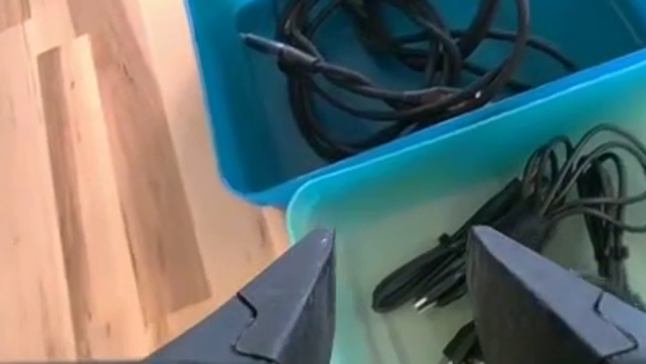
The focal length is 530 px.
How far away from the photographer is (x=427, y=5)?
0.296m

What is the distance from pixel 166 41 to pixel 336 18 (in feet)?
0.428

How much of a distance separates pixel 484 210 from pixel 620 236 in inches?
2.68

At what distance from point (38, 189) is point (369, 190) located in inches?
9.52

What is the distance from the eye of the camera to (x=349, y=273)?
29.8cm

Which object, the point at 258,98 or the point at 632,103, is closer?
the point at 632,103

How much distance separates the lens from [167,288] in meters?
0.325

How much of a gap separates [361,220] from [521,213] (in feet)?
0.290

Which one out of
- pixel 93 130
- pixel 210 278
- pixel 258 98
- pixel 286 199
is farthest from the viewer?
pixel 93 130

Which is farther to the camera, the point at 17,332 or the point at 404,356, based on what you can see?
the point at 17,332

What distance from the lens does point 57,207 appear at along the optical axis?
0.365 metres

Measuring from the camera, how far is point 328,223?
0.964 ft

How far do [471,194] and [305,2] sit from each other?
165 millimetres

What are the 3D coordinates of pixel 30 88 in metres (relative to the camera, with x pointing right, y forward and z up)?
(-0.220, 0.407, 0.071)

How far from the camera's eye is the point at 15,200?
37.5 centimetres

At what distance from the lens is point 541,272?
8.0 centimetres

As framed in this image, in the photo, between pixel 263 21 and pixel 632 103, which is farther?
pixel 263 21

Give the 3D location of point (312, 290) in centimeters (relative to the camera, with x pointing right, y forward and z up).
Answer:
(-0.1, 7.8, -1.6)

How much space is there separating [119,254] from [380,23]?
22.1 cm

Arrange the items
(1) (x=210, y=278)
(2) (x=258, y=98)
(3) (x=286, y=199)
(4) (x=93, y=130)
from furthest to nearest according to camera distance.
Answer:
(4) (x=93, y=130), (2) (x=258, y=98), (1) (x=210, y=278), (3) (x=286, y=199)

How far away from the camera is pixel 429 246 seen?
0.292 m

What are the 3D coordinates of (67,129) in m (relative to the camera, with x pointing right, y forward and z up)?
(-0.182, 0.386, 0.038)

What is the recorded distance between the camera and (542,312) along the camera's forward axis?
0.231 feet
